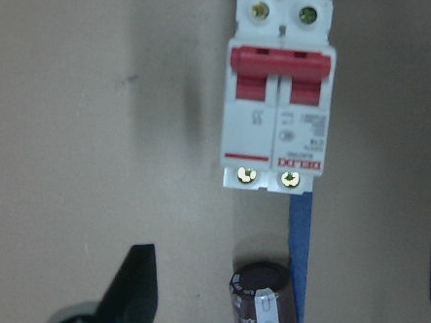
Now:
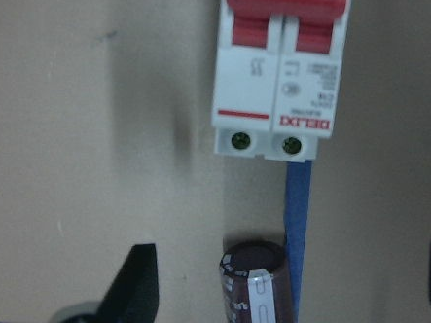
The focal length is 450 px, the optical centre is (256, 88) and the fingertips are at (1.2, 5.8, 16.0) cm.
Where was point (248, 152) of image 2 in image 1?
[252, 185]
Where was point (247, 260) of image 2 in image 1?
[254, 279]
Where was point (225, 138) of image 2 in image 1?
[232, 175]
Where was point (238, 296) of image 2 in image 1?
[246, 313]
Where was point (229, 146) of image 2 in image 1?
[235, 181]
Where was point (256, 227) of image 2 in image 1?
[263, 249]
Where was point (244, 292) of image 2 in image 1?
[251, 310]
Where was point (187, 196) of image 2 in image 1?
[200, 221]
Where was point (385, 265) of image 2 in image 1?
[384, 281]
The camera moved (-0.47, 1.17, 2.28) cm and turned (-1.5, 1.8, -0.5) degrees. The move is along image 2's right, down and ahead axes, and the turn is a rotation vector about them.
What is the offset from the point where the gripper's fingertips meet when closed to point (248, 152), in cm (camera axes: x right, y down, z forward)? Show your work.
In image 1: (252, 185)
Lens distortion: small
Corrected for the turn = (252, 185) rotated by (1.5, -1.8, 0.5) degrees = (237, 173)
Disparity in y = 173 - 152 = 21 px
Pixels from centre = 173 - 88 = 85 px
Depth = (focal length * move down - pixels from centre * move ahead) / disparity = (450 * 1.17 - 85 * 2.28) / 21 = (526.5 - 193.8) / 21 = 332.7 / 21 = 15.8 cm
Right of the camera = (x - centre x) * depth / focal length = (248 - 256) * 15.8 / 450 = -0.3 cm
Down from the camera = (y - centre y) * depth / focal length = (152 - 88) * 15.8 / 450 = 2.2 cm
Offset = (right, down, depth) - fingertips = (-0.3, 2.2, 15.8) - (1.2, 5.8, 16.0) = (-1.5, -3.6, -0.2) cm
Would the fingertips close on that exact spot? no
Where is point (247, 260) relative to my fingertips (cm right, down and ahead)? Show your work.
In image 1: (254, 279)
Lens distortion: small
Corrected for the turn = (254, 279) rotated by (1.5, -1.8, 0.5) degrees = (238, 265)
Disparity in x = 238 - 247 = -9 px, too small to triangulate
Depth ≈ 19.6 cm
Right of the camera = (x - centre x) * depth / focal length = (247 - 256) * 19.6 / 450 = -0.4 cm
Down from the camera = (y - centre y) * depth / focal length = (260 - 88) * 19.6 / 450 = 7.5 cm
Offset = (right, down, depth) - fingertips = (-0.4, 7.5, 19.6) - (1.2, 5.8, 16.0) = (-1.6, 1.7, 3.6) cm
Would the fingertips close on that exact spot? no
